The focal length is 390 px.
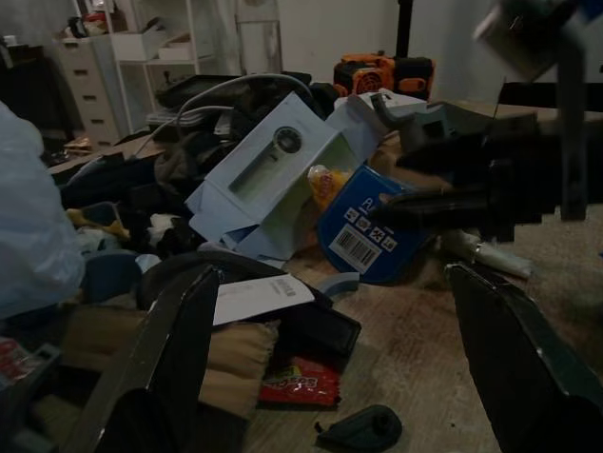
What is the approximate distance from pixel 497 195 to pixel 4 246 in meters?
0.26

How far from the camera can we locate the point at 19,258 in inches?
7.19

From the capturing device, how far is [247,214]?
31.1cm

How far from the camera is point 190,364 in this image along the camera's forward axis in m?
0.08

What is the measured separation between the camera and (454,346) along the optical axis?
0.24 meters

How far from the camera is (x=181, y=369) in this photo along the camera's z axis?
7.6cm

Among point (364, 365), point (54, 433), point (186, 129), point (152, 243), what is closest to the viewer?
point (54, 433)

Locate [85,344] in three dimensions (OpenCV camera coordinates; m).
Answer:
(-0.112, 0.062, 0.202)

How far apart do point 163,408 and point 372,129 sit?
33.4 centimetres

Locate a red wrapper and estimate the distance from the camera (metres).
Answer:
[300, 383], 0.210 metres

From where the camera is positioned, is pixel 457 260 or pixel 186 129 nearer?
pixel 457 260

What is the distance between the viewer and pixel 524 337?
0.240ft

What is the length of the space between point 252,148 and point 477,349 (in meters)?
0.26

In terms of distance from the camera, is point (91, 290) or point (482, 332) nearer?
point (482, 332)

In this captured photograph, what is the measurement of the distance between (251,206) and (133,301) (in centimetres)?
11.3

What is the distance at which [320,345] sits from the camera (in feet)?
0.73

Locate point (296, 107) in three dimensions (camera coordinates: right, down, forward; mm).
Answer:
(-4, -103, 334)

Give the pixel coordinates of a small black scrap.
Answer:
[359,428]

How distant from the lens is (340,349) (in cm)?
22.1
